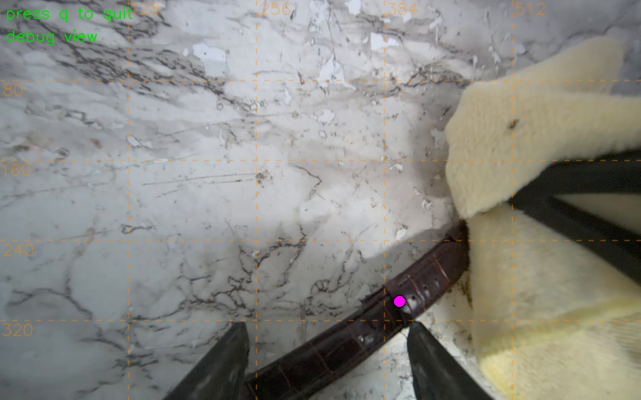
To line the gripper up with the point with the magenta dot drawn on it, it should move 3 cm to the right and 1 cm up.
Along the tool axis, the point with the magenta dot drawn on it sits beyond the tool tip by 1 cm.
